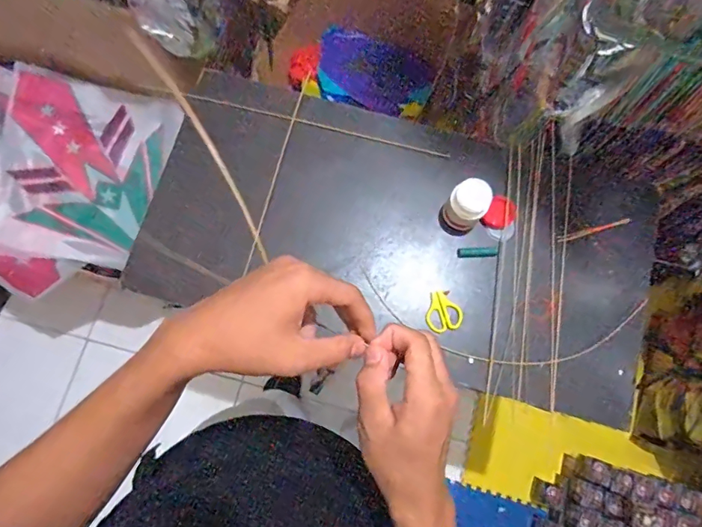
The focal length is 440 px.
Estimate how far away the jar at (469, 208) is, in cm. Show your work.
Edge pixels: (483, 180), (451, 230)
Physical span: about 9.1 cm
Span in the image = sqrt((483 - 451)^2 + (230 - 180)^2) = 59 px
Distance from the camera = focal length * physical span / span in the image = 440 * 9.1 / 59 = 67.9 cm
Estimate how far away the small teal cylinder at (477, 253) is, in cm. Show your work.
Edge pixels: (456, 253), (498, 252)
Physical span: about 6.6 cm
Span in the image = sqrt((498 - 456)^2 + (253 - 252)^2) = 42 px
Distance from the camera = focal length * physical span / span in the image = 440 * 6.6 / 42 = 69.1 cm
